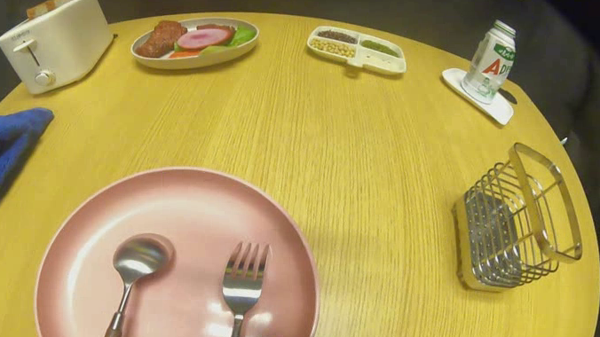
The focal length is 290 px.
- Does point [436, 242] lie beyond 10 centimetres of the camera? True or false?
- true
- Please report the distance between the lens and point [356, 101]. (in cm) A rough figure will do. Say it as you would aloud.
- thirty-five centimetres
- If I'm looking through this camera, how far away is point [34, 203] (cm)? A rough figure will do. Say it as you would aloud.
- twenty centimetres
